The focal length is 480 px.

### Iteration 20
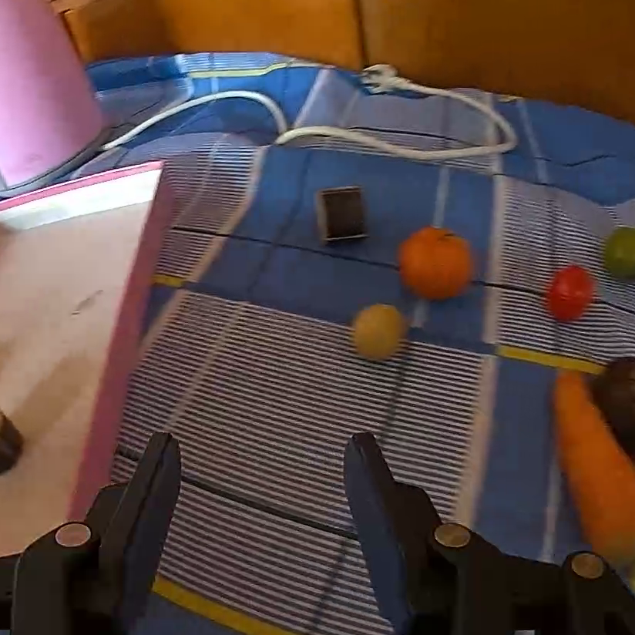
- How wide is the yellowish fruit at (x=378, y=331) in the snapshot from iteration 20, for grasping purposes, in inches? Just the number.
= 1.0

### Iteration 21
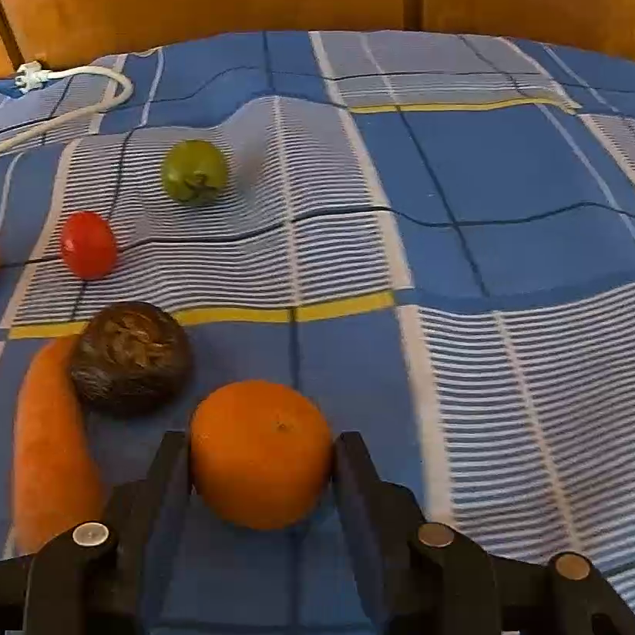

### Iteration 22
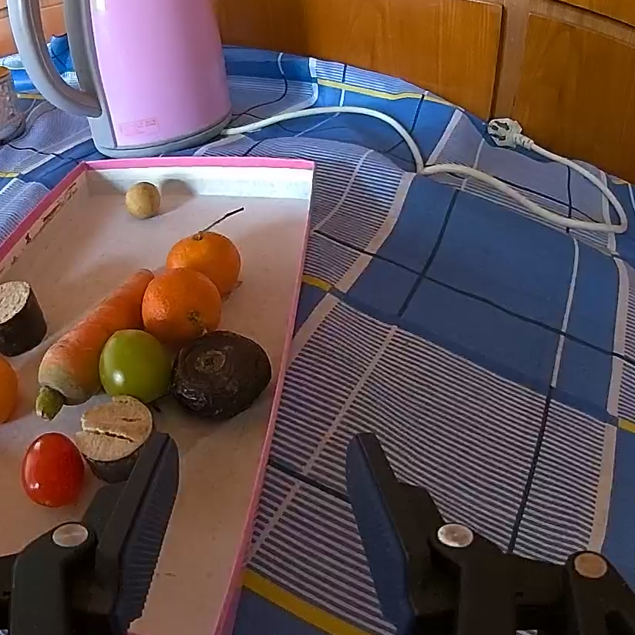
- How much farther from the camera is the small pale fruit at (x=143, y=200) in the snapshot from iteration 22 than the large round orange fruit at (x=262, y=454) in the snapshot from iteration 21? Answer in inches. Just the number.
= 8.3
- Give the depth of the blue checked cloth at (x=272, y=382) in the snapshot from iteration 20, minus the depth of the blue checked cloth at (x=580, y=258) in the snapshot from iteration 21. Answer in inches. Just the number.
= 2.0
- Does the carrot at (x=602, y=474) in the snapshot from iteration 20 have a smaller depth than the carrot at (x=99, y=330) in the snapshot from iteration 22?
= Yep.
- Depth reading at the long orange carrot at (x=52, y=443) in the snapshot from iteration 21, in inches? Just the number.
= 5.0
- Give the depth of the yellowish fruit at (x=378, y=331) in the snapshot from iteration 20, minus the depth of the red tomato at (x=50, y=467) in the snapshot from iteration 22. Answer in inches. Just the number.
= 1.7
